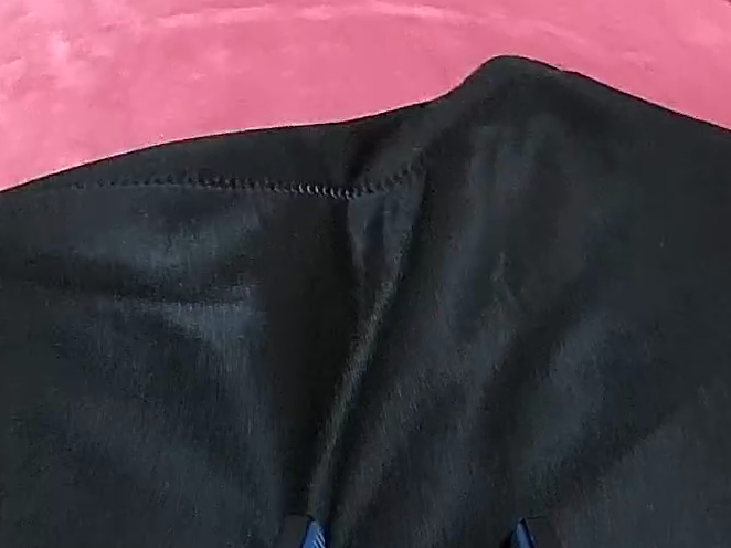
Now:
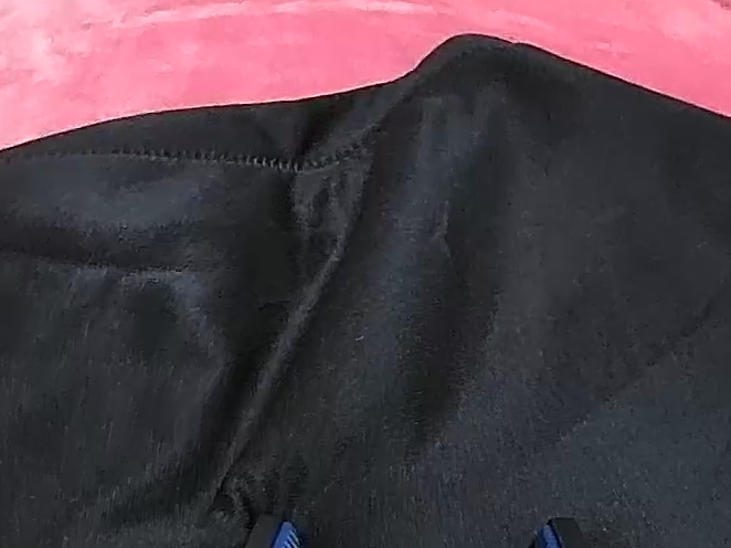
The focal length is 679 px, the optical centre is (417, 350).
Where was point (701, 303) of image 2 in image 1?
out of view
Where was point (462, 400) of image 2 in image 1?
[535, 435]
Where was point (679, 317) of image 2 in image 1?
[726, 346]
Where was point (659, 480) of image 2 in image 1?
[714, 505]
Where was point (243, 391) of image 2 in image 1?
[323, 428]
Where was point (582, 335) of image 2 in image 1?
[640, 367]
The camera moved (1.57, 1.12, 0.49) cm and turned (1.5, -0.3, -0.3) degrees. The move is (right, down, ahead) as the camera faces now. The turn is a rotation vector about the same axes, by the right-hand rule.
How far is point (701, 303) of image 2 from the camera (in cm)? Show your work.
In image 1: out of view, so can't triangulate
Depth ≈ 15.1 cm
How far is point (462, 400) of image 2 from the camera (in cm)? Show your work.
In image 1: (535, 435)
Lens distortion: small
Without the rotation = (535, 435) rotated by (-1.5, 0.3, 0.3) degrees = (539, 454)
Shift in x = 539 - 462 = 77 px
Pixels from centre = 539 - 417 = 122 px
Depth = (focal length × move right - pixels from centre × move ahead) / shift = (679 × 1.57 - 122 × 0.49) / 77 = (1066.03 - 59.78) / 77 = 1006.25 / 77 = 13.1 cm
